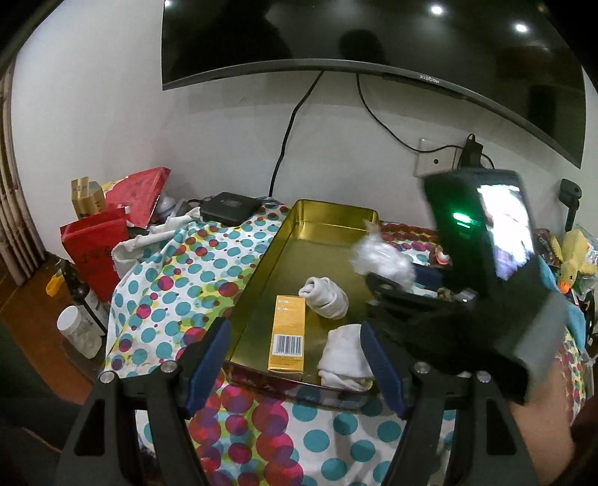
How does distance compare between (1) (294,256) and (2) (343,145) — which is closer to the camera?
(1) (294,256)

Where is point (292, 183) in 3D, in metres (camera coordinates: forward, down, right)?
(0.494, -0.166, -0.005)

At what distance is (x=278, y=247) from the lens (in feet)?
1.153

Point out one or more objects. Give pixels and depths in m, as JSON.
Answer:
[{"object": "long gold tin tray", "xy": [329, 213], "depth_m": 0.435}, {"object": "rolled white sock", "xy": [324, 296], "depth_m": 0.244}, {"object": "bag", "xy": [382, 257], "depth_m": 0.215}, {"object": "yellow box", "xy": [287, 332], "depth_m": 0.201}, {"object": "folded white cloth", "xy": [344, 354], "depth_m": 0.183}]

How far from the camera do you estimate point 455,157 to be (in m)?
0.359

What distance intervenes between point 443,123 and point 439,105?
0.125 ft

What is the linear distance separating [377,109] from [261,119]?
239 millimetres

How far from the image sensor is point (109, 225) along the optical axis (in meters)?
0.318

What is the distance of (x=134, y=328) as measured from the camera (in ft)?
0.822

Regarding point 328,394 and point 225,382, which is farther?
point 225,382

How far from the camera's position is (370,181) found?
17.77 inches

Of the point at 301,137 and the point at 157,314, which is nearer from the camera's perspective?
the point at 157,314

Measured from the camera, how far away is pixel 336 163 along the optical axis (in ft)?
1.463

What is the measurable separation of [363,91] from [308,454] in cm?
54.6

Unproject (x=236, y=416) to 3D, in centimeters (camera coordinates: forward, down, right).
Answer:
(18.1, 15.6, -5.7)

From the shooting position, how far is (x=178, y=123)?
0.442 metres

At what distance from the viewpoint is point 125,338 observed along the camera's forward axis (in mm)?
234

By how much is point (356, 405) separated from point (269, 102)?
516 millimetres
